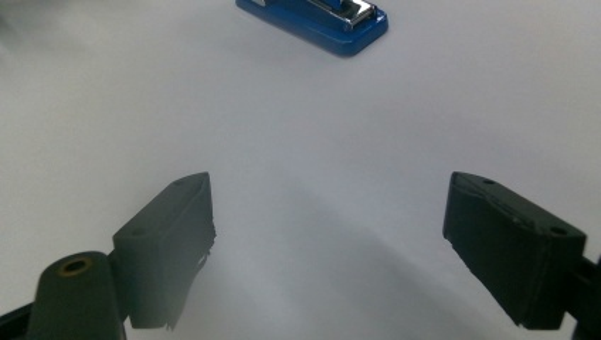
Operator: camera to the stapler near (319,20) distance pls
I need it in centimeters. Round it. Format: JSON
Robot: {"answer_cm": 22}
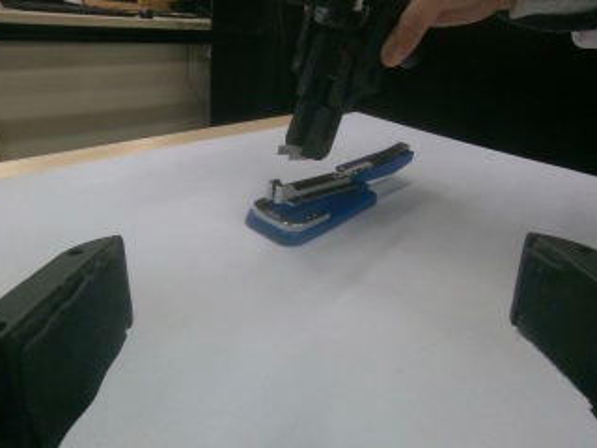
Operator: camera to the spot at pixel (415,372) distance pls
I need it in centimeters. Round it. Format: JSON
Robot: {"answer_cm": 22}
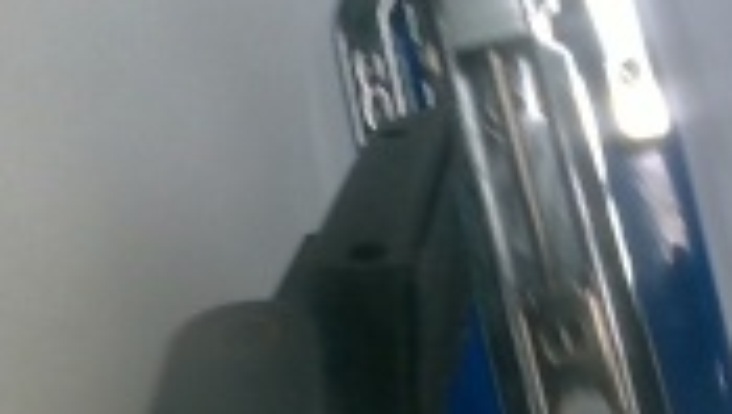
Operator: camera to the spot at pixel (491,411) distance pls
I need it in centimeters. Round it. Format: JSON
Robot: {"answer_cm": 15}
